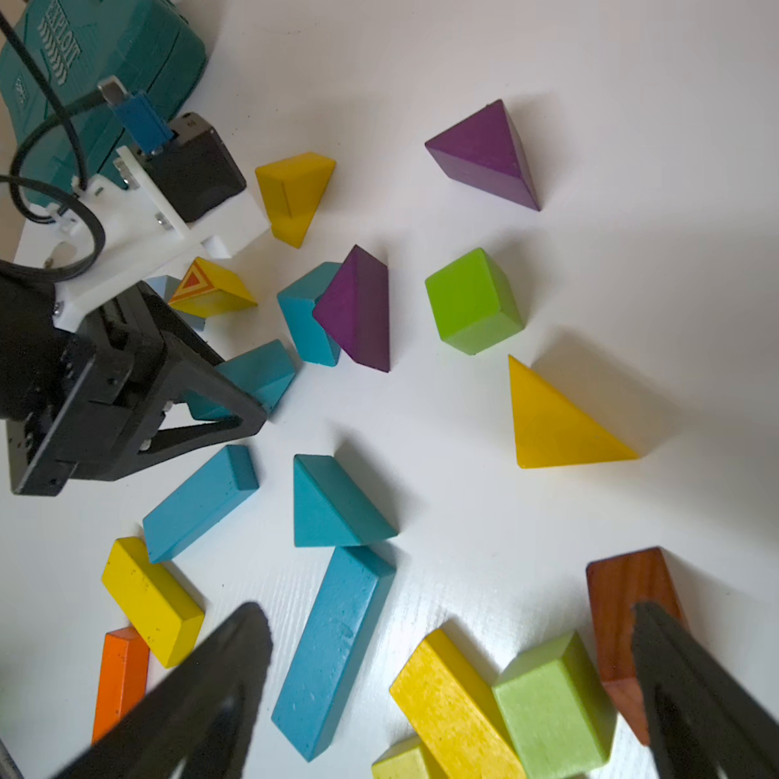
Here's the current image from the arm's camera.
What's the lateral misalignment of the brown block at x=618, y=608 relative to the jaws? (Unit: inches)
Approximately 2.4 in to the right.
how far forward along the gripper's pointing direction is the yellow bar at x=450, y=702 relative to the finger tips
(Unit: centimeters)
4.3 cm along the approach axis.
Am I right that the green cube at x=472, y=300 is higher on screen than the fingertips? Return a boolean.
True.
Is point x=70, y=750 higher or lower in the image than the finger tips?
In the image, point x=70, y=750 appears lower than the finger tips.
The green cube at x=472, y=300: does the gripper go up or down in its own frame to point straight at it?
The gripper should go up.
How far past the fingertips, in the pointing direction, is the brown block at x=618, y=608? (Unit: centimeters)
4.4 cm forward.
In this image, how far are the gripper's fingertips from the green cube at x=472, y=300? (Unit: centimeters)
That's about 12.1 cm.
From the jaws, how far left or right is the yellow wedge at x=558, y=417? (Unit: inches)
It's 1.7 in to the right.
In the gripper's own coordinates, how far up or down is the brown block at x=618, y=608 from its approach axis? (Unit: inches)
It's 2.0 in down in the gripper's frame.
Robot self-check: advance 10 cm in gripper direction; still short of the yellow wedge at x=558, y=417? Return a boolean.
false
